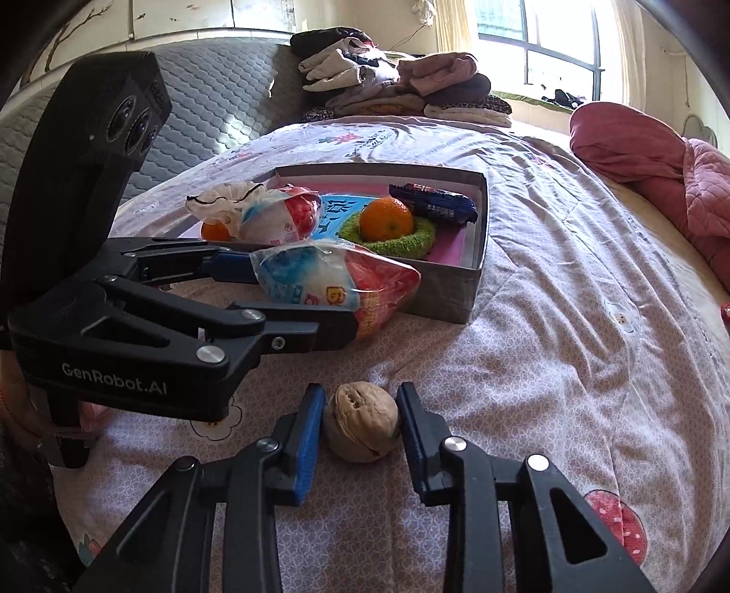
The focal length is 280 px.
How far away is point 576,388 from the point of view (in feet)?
0.373

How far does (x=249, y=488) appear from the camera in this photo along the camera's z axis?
0.189 ft

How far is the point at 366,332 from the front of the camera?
0.438 feet

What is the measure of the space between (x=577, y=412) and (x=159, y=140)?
3.560 ft

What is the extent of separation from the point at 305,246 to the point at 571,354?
0.526ft

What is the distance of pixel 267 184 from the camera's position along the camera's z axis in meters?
0.371

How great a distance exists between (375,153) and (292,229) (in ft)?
1.170

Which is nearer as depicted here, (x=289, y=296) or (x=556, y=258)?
(x=289, y=296)

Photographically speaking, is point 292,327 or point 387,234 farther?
point 387,234

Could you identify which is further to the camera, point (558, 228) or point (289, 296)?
point (558, 228)

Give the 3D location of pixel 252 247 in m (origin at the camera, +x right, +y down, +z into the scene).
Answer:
(-0.078, -0.051, 0.184)

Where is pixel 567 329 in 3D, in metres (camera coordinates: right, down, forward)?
(0.128, 0.006, 0.141)

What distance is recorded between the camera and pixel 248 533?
44 mm

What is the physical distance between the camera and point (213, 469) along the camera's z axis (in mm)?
67

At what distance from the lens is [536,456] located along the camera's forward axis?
6.5 cm

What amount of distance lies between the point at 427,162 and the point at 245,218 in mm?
357

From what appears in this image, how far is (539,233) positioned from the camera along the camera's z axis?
23.3 centimetres

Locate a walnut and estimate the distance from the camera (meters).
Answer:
[360,421], 0.097 meters
